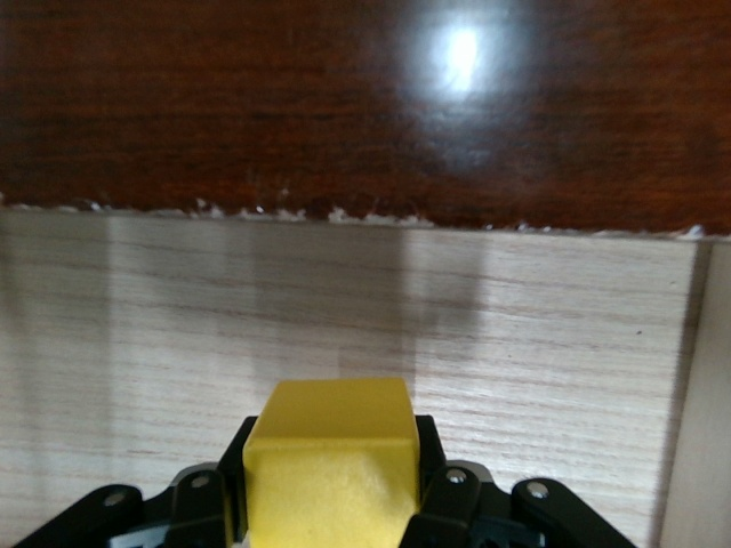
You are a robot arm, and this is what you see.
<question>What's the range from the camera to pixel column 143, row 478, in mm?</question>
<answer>It's about 189 mm away.</answer>
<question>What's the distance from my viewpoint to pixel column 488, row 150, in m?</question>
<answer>That's 0.085 m.</answer>
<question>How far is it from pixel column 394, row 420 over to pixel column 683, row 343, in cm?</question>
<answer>Estimated: 12.5 cm.</answer>
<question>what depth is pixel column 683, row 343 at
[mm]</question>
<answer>173 mm, roughly.</answer>
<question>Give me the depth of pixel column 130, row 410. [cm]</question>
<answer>Roughly 18.6 cm from the viewpoint.</answer>
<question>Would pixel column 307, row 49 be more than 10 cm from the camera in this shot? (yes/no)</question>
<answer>No.</answer>
